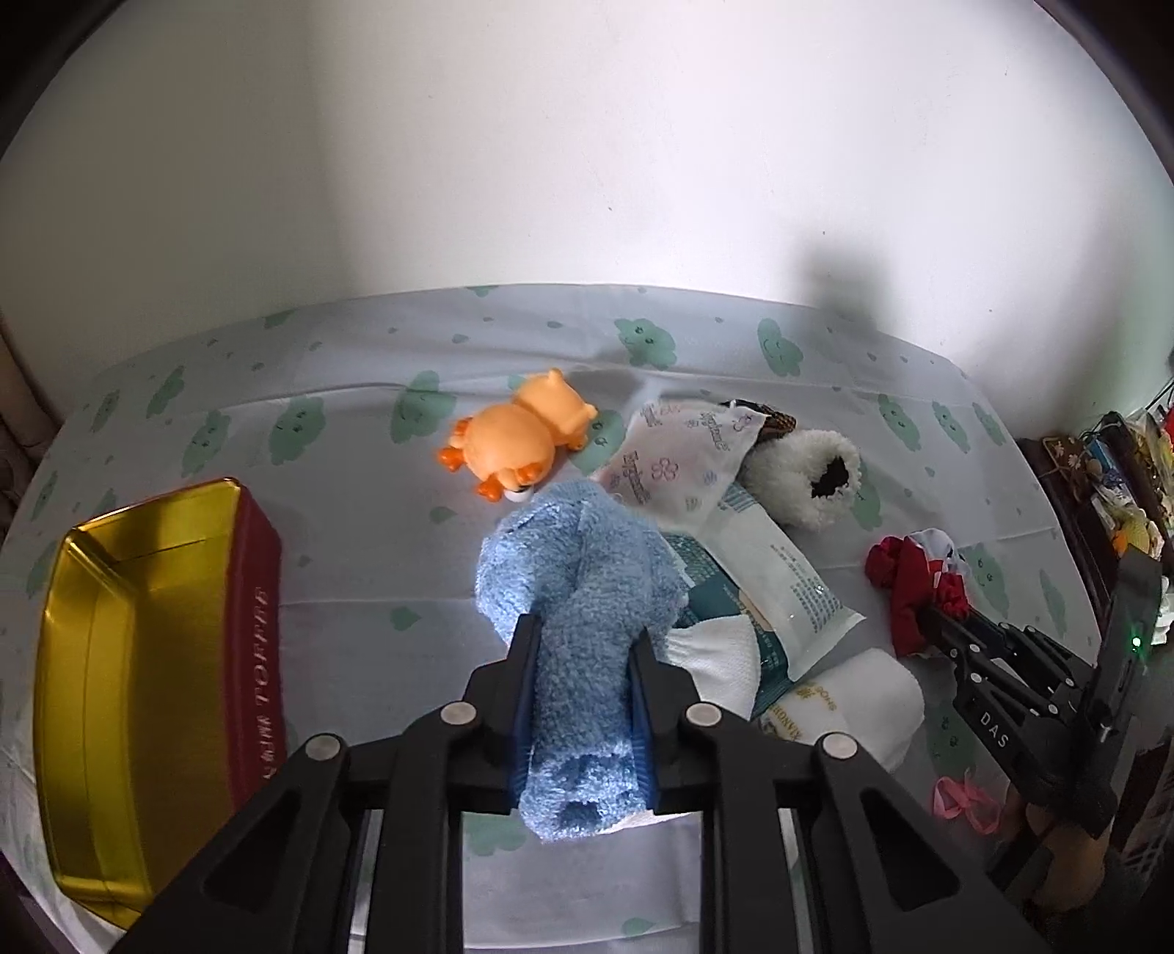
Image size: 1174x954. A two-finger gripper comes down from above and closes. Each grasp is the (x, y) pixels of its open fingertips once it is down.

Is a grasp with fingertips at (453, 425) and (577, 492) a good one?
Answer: Yes

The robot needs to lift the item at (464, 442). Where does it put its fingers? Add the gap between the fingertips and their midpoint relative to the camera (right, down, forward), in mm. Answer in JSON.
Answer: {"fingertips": [[496, 400], [607, 456]], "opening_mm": 78, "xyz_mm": [-17, -46, 257]}

